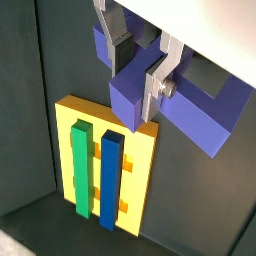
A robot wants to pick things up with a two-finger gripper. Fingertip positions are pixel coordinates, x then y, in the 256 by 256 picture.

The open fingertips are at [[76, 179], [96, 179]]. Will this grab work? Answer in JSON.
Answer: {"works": true}

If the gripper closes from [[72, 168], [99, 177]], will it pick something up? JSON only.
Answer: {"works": true}

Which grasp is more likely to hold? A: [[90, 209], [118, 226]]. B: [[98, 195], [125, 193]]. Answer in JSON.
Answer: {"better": "B", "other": "off_balance"}

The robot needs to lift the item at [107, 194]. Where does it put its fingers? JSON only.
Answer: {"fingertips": [[98, 175], [124, 188]]}

